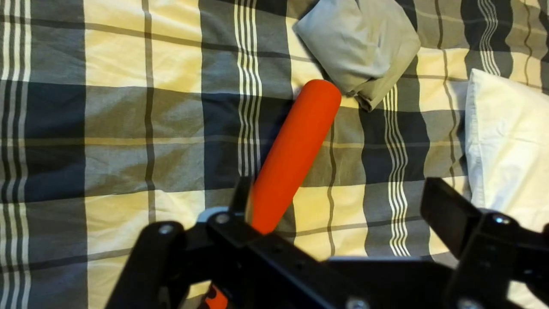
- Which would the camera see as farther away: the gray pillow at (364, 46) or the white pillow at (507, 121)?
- the white pillow
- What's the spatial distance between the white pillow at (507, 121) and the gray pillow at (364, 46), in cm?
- 38.1 cm
